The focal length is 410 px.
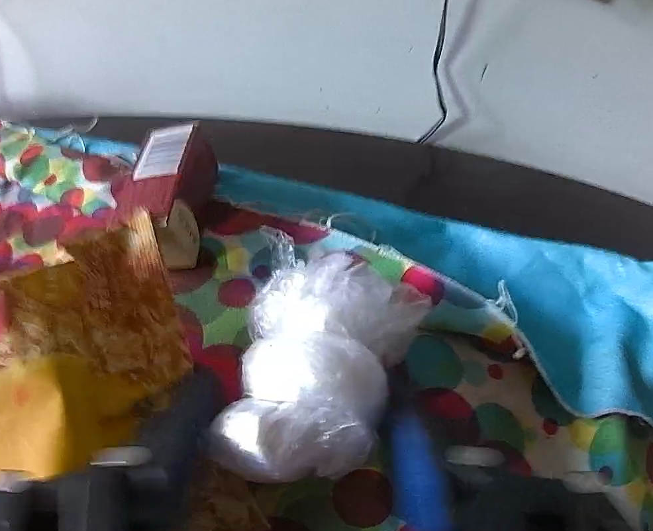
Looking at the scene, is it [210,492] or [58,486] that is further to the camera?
[210,492]

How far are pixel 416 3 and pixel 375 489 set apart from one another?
8.68 inches

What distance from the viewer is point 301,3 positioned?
0.193 metres

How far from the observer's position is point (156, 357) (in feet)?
0.355

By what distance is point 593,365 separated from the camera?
123 mm

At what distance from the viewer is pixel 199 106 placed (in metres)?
0.256

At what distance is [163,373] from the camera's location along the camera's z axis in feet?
0.354

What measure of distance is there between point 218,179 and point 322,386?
0.130 metres

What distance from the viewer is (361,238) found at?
0.544ft

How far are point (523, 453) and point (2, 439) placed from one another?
0.158 meters

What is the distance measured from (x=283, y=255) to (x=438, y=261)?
0.213 ft

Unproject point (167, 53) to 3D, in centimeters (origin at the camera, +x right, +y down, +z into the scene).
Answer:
(-10.2, -14.0, 22.7)

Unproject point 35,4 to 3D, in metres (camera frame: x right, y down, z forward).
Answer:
(-0.211, -0.199, 0.198)

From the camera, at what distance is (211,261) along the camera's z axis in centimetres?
16.4

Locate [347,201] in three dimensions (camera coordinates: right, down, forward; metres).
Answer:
(0.010, -0.029, 0.184)

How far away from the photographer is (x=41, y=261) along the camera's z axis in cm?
16.3

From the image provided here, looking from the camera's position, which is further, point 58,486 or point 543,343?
point 543,343

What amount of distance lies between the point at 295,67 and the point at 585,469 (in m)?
0.247

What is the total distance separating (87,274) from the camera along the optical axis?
0.345 ft

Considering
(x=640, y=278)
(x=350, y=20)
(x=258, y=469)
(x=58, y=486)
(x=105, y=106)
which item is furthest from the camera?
(x=105, y=106)

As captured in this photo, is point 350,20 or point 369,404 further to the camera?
point 350,20

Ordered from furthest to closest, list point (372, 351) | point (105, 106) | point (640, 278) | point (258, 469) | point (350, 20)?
point (105, 106) → point (350, 20) → point (640, 278) → point (372, 351) → point (258, 469)
